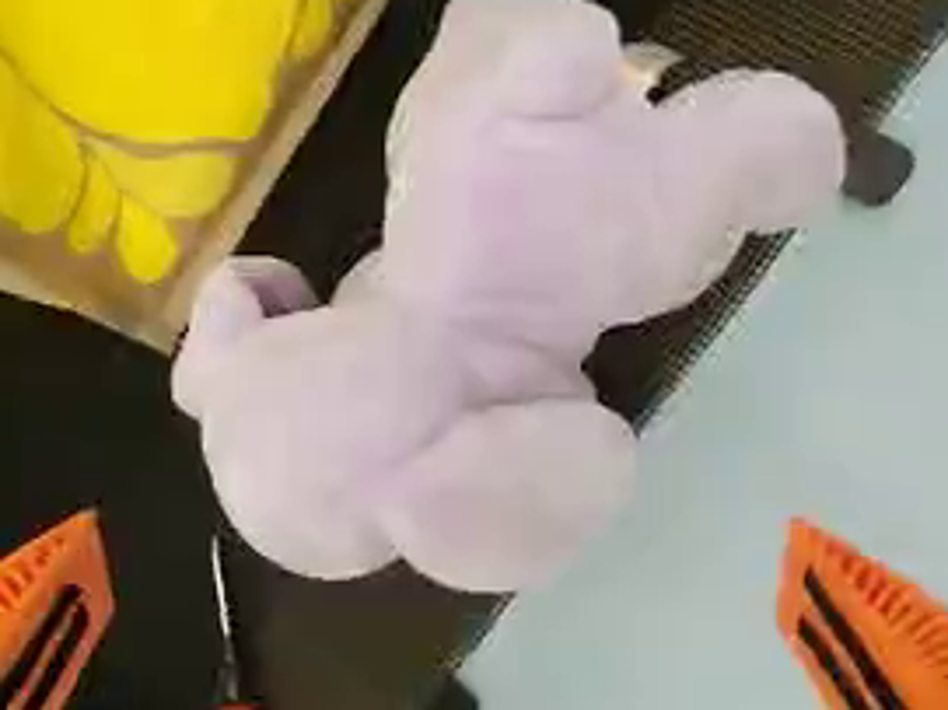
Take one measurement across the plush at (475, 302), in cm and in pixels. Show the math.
Real size ~ 25.7 cm
Edges: (292, 568), (650, 50)
Apparent size = sqrt((650 - 292)**2 + (568 - 50)**2) = 630 px
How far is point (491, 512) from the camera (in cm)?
30.8
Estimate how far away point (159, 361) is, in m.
0.574
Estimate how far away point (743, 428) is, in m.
1.022
